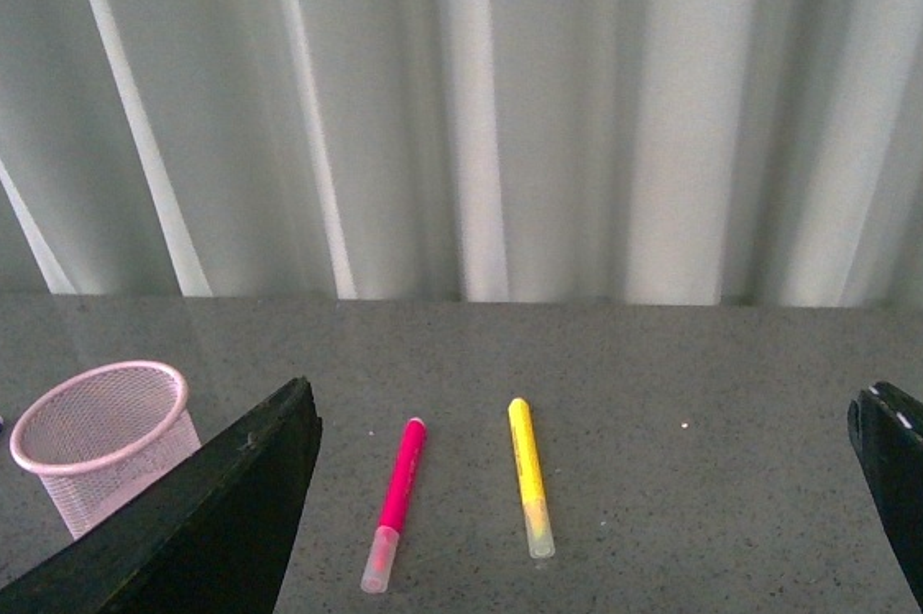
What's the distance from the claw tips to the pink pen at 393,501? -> Approximately 36.8 centimeters.
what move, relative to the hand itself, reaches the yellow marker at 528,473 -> Go 0.5 centimeters to the left, 28.3 centimeters down and 23.5 centimeters forward.
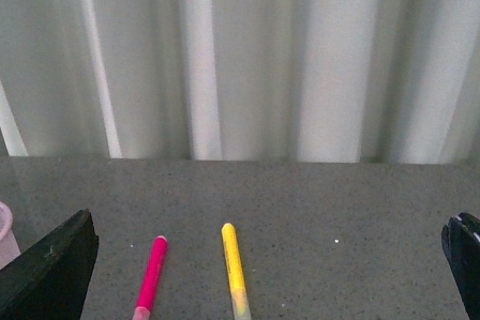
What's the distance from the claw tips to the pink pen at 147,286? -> Approximately 37.0 centimeters.
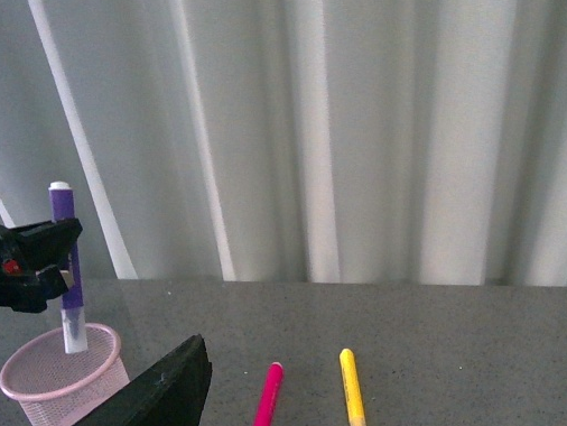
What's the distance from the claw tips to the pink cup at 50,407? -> Approximately 33.7 centimeters.
